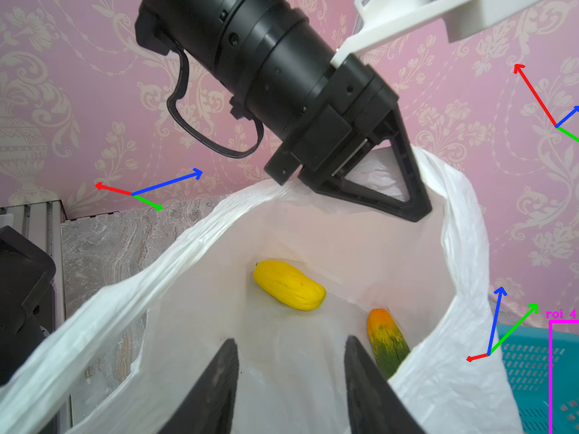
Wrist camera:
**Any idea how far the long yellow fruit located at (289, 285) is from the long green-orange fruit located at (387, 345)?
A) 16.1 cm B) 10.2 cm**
A

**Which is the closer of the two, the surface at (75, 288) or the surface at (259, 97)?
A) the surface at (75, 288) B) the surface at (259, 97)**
B

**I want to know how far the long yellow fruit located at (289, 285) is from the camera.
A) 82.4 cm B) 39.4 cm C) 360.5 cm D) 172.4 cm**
B

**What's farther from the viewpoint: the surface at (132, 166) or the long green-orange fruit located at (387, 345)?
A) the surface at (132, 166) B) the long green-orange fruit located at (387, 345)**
A

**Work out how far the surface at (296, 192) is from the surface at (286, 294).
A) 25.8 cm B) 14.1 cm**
A

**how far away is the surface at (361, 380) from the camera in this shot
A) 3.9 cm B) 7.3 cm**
B

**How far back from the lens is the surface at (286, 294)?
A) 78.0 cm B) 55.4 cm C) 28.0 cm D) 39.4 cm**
D

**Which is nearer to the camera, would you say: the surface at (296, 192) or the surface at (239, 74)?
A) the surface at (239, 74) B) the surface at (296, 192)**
A

